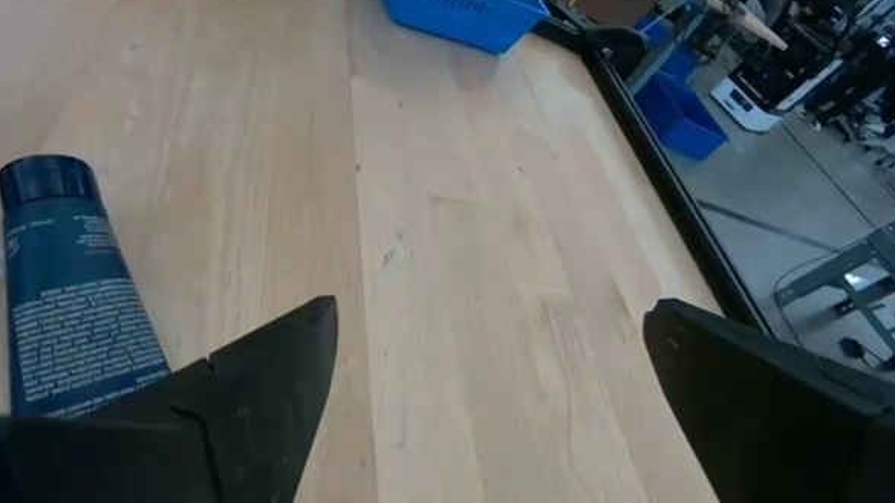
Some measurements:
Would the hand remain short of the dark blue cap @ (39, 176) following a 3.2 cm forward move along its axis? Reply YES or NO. YES
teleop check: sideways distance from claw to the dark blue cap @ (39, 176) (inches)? left by 5.8
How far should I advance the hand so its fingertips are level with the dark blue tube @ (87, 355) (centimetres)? 3.6
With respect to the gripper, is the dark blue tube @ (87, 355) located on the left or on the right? left
